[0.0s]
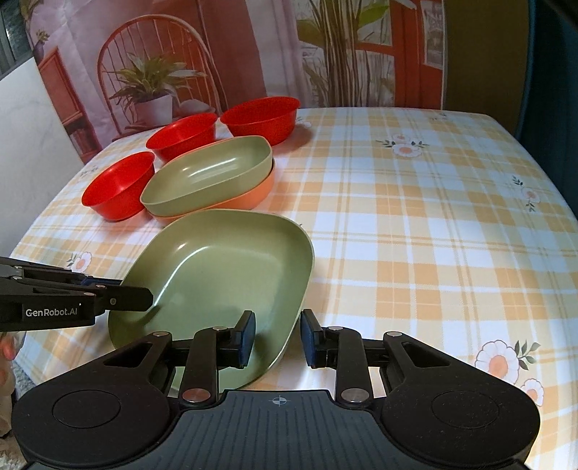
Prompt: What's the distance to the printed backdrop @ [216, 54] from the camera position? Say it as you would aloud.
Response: Nineteen inches

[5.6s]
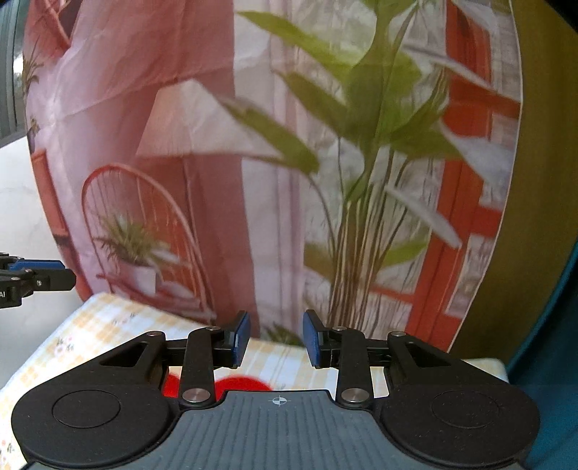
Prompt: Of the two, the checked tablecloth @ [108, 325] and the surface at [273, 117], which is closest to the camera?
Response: The surface at [273, 117]

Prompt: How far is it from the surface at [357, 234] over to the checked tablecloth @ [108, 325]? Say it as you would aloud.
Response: Twenty-two inches

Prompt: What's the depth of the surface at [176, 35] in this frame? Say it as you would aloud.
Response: Twelve inches

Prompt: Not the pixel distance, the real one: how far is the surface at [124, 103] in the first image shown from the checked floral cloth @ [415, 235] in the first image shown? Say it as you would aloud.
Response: Thirty-three inches

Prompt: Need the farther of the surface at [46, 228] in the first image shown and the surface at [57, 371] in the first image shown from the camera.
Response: The surface at [46, 228] in the first image shown

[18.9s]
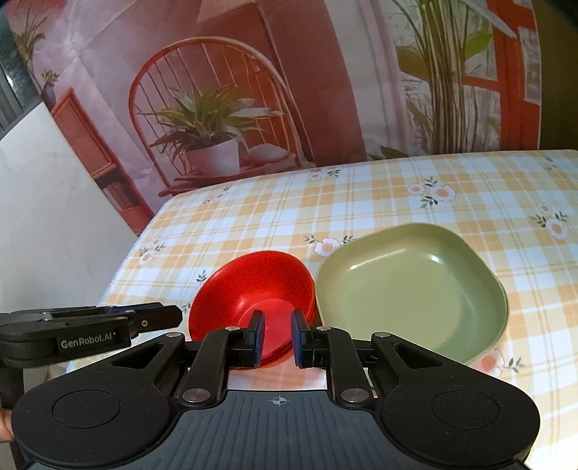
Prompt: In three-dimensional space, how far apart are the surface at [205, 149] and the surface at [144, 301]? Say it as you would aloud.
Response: Fifteen inches

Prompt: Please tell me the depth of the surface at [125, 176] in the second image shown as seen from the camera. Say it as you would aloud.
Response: Nineteen inches

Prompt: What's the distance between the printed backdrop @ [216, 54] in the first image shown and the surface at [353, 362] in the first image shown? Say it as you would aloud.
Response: Twenty-six inches

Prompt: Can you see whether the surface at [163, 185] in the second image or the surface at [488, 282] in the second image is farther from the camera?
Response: The surface at [163, 185] in the second image

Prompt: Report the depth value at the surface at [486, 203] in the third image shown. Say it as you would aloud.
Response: Eleven inches

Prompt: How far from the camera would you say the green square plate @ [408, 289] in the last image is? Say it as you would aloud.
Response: Nine inches

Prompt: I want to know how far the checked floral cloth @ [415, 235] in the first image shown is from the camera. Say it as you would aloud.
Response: Eight inches

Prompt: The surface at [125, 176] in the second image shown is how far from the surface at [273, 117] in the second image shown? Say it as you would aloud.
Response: Thirteen inches

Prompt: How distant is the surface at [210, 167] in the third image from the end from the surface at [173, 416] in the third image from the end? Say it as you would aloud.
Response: Thirteen inches

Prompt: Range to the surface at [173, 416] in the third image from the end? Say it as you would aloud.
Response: Two inches

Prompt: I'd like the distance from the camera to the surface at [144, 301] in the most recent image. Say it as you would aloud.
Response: Fifteen inches

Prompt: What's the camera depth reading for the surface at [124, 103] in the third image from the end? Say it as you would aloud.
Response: Twenty-five inches

